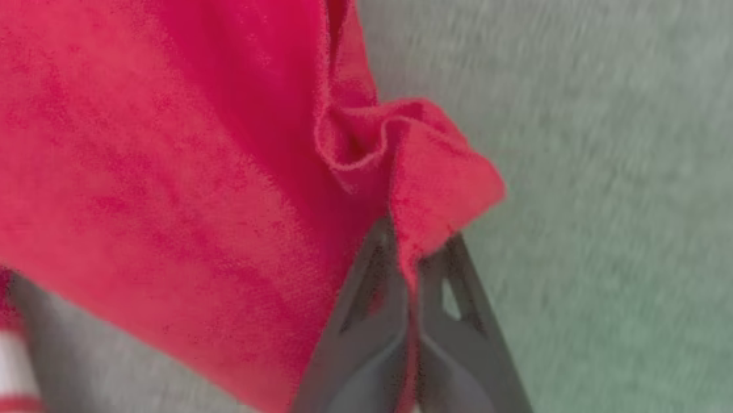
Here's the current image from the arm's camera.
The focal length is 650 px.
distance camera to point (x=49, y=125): 4.5 inches.
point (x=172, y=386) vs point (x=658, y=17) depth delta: 1.1 inches.
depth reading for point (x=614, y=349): 4.8 inches.
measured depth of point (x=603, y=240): 4.6 inches.
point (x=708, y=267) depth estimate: 4.6 inches.
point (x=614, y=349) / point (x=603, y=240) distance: 0.8 inches.
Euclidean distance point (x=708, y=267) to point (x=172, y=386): 4.1 inches.
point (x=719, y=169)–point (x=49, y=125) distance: 4.7 inches.
